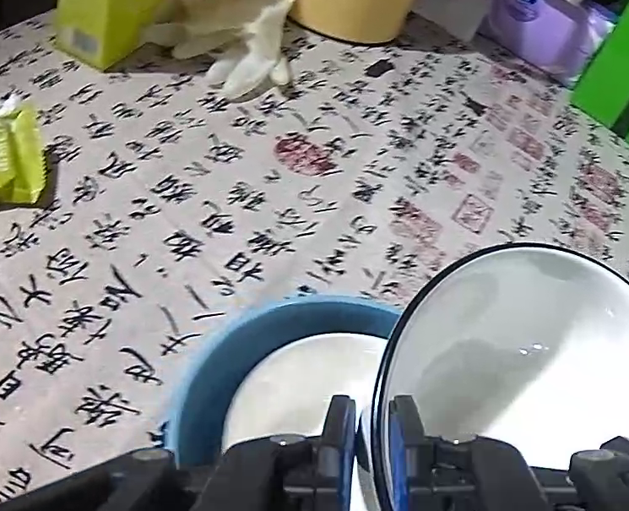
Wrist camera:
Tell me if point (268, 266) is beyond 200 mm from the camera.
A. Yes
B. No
A. Yes
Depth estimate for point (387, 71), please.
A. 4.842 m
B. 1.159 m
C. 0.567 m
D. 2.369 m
C. 0.567 m
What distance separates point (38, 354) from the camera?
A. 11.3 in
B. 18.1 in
A. 11.3 in
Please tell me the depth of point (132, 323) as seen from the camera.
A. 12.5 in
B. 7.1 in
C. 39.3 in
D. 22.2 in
A. 12.5 in
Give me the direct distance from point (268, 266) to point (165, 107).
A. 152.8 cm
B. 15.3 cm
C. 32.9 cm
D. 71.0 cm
B. 15.3 cm
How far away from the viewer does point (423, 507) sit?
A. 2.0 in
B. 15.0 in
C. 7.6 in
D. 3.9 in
D. 3.9 in
